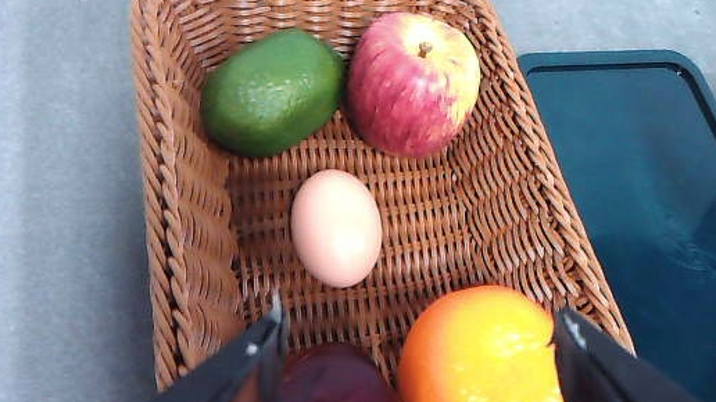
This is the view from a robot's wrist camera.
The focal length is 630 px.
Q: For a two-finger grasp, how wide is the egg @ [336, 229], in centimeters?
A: 4.3 centimeters.
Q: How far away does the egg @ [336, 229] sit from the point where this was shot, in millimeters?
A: 295 millimeters.
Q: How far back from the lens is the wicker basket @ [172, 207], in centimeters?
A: 26.1 centimeters.
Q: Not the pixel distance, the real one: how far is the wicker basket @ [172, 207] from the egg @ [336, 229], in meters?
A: 0.072 meters.
